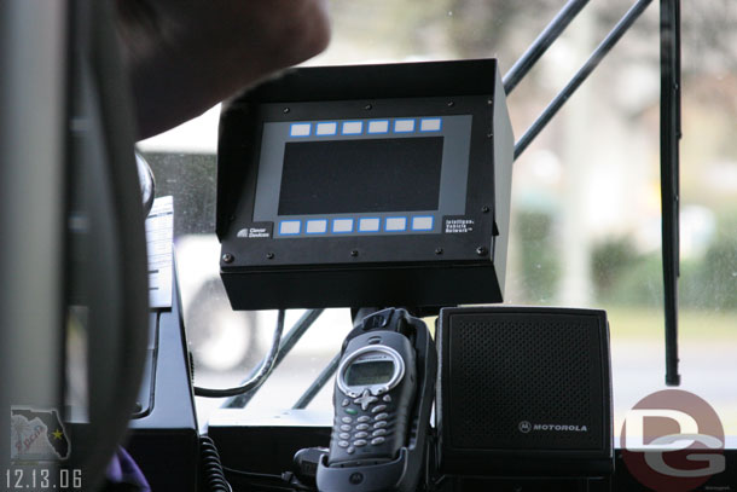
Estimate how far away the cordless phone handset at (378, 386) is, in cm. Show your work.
Edge pixels: (381, 310), (368, 463)
True span ≈ 11.6 cm
Apparent span = sqrt((381 - 368)^2 + (463 - 310)^2) = 154 px
Focal length ≈ 2170 px
Depth = focal length * true span / apparent span = 2170 * 11.6 / 154 = 163.5 cm
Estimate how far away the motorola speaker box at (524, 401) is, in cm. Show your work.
Edge pixels: (437, 392), (612, 392)
True span ≈ 13.9 cm
Apparent span = 612 - 437 = 175 px
Depth = focal length * true span / apparent span = 2170 * 13.9 / 175 = 172.4 cm
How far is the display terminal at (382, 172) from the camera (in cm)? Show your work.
Edge pixels: (217, 187), (511, 187)
True span ≈ 24.6 cm
Apparent span = 511 - 217 = 294 px
Depth = focal length * true span / apparent span = 2170 * 24.6 / 294 = 181.6 cm
